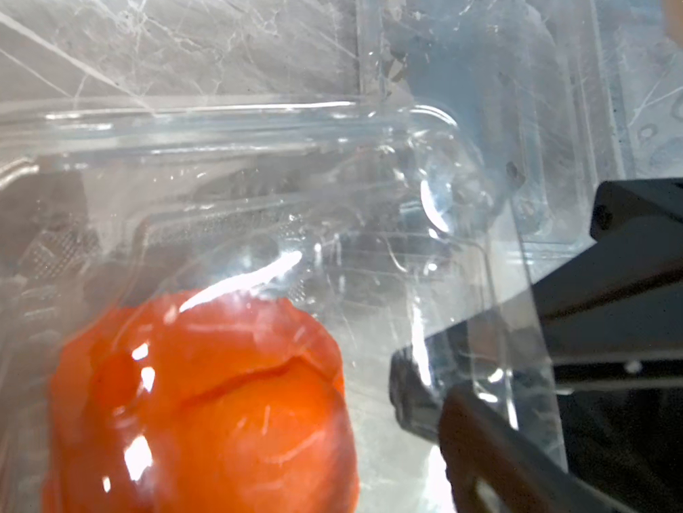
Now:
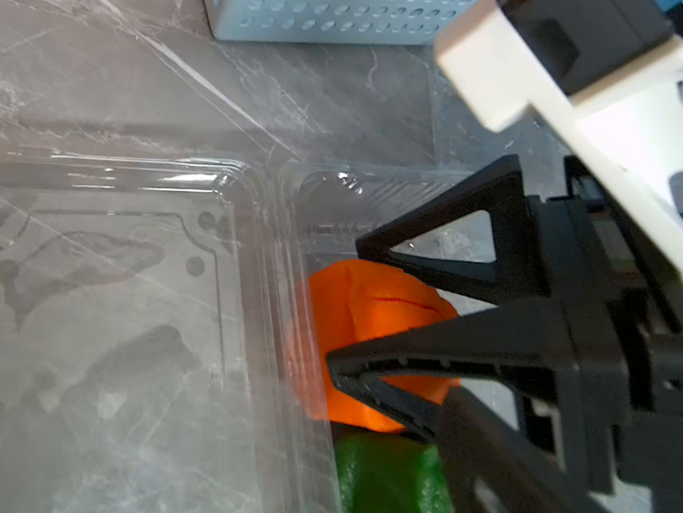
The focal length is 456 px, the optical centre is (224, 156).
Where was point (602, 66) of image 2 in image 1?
moved
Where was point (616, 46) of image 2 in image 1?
moved
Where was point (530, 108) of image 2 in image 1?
moved
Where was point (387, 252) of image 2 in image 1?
moved
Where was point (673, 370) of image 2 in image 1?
moved
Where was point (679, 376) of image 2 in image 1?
moved
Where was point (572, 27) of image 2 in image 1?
moved
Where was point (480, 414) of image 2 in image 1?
on the gripper
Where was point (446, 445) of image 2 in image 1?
on the gripper
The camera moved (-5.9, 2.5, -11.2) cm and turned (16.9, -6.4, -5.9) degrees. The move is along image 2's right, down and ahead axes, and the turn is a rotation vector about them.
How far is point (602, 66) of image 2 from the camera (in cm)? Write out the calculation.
Match in image 1: it moved, so can't triangulate
Depth ≈ 11.6 cm
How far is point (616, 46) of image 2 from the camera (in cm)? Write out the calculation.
Match in image 1: it moved, so can't triangulate
Depth ≈ 11.3 cm
